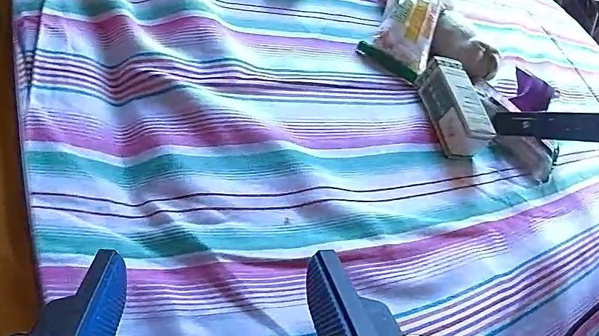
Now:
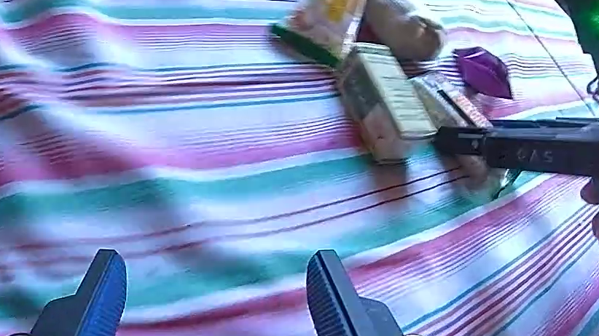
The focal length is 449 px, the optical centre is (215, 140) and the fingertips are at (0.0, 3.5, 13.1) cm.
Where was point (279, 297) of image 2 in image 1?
[385, 249]
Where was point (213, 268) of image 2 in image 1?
[333, 223]
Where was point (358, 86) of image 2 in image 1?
[436, 93]
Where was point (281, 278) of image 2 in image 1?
[386, 235]
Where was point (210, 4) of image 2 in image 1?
[309, 21]
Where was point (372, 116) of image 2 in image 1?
[446, 117]
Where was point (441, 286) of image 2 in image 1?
[505, 256]
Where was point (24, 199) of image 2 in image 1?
[173, 160]
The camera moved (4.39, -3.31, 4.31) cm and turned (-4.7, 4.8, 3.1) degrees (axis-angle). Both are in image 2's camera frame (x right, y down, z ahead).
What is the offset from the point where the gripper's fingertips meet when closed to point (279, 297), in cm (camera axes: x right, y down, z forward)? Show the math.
Same point in image 1: (385, 249)
Lens distortion: noticeable, but triangulation still works here
Corrected for the turn = (385, 249) rotated by (4.7, -4.8, -3.1) degrees = (345, 200)
Parallax in y = 200 − 297 = -97 px
Pixels from centre = 200 − 140 = 60 px
Depth = (focal length × move down − pixels from centre × move ahead) ÷ parallax = (449 × (-3.31) − 60 × 4.31) ÷ (-97) = (-1486.19 − 258.6) ÷ (-97) = -1744.79 ÷ (-97) = 18.0 cm
Right of the camera ≈ 2.7 cm
Down from the camera ≈ 6.6 cm
From the fingertips = (right, down, depth) − fingertips = (2.7, 6.6, 18.0) − (0.0, 3.5, 13.1) = (2.7, 3.1, 4.9) cm
Between the fingers? no
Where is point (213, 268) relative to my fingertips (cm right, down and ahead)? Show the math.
Same point in image 1: (333, 223)
Lens distortion: small
Corrected for the turn = (333, 223) rotated by (4.7, -4.8, -3.1) degrees = (296, 179)
Parallax in y = 179 − 268 = -89 px
Pixels from centre = 179 − 140 = 39 px
Depth = (focal length × move down − pixels from centre × move ahead) ÷ parallax = (449 × (-3.31) − 39 × 4.31) ÷ (-89) = (-1486.19 − 168.09) ÷ (-89) = -1654.28 ÷ (-89) = 18.6 cm
Right of the camera ≈ -0.1 cm
Down from the camera ≈ 5.5 cm
From the fingertips = (right, down, depth) − fingertips = (-0.1, 5.5, 18.6) − (0.0, 3.5, 13.1) = (-0.1, 2.0, 5.5) cm
Between the fingers? no
